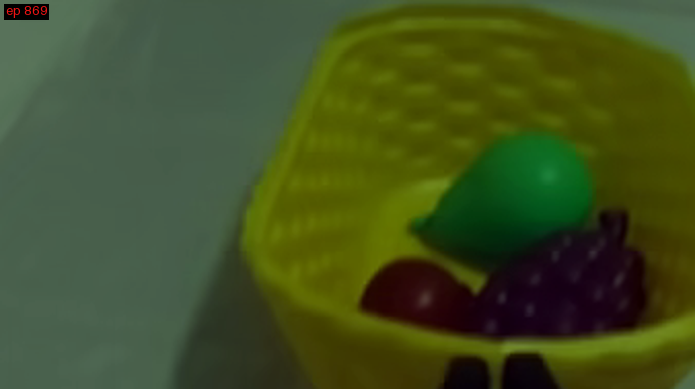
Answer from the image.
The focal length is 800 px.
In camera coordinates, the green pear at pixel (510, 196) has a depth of 15.0 in.
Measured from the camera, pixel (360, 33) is 16.0 in away.
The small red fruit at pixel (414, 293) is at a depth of 13.2 in.
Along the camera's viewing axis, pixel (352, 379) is 10.3 in out.
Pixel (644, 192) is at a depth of 14.6 in.
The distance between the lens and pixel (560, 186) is 14.8 in.
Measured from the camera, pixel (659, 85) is 14.5 in away.
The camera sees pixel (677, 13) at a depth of 25.1 in.
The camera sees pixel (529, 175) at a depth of 14.9 in.
